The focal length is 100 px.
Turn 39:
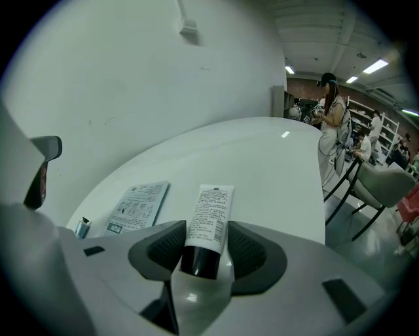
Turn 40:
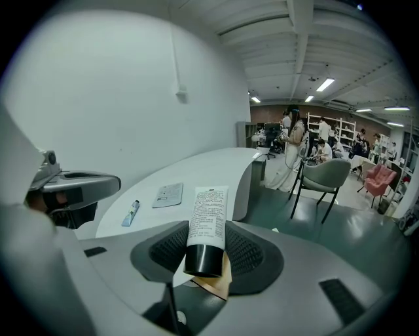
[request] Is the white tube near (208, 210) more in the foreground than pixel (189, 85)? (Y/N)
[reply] Y.
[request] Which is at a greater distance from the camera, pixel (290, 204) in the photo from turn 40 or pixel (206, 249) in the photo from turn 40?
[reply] Pixel (290, 204) in the photo from turn 40.
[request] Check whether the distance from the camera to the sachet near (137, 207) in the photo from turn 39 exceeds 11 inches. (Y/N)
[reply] N.
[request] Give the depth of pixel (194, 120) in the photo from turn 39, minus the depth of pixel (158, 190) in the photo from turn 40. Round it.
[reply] 3 inches.
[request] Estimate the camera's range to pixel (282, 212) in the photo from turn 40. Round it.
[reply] About 40 inches.
